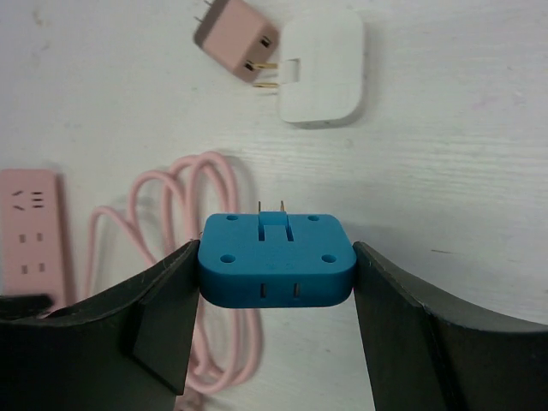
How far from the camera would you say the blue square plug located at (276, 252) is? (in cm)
The blue square plug located at (276, 252) sits about 13.5cm away.
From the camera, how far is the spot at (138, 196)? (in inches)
Maybe 11.3in.
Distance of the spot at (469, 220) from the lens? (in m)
0.181m, roughly.
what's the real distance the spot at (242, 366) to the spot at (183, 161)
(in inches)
Estimated: 6.3in.
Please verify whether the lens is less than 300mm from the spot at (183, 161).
yes
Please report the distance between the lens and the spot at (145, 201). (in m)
The camera is 0.284m from the spot at (145, 201).
